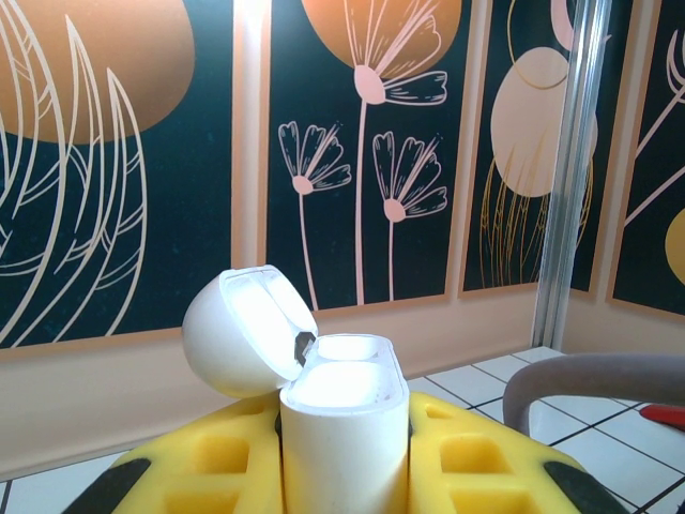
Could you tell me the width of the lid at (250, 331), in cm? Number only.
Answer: 2.7
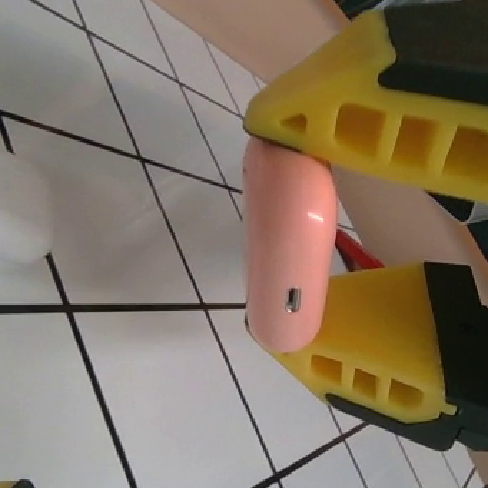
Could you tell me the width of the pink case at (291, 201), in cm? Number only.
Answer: 2.0
